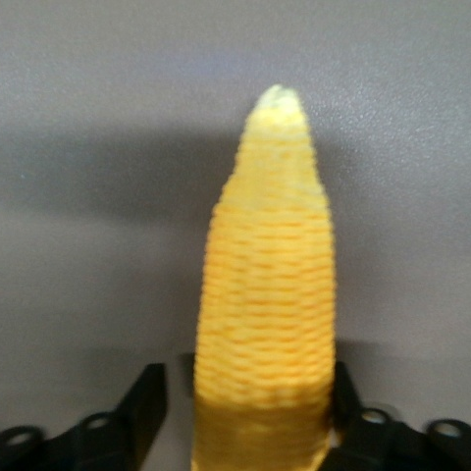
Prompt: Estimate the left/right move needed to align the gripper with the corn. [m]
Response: 0.009 metres to the right.

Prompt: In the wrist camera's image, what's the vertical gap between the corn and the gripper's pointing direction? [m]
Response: Looks like 0.052 metres up.

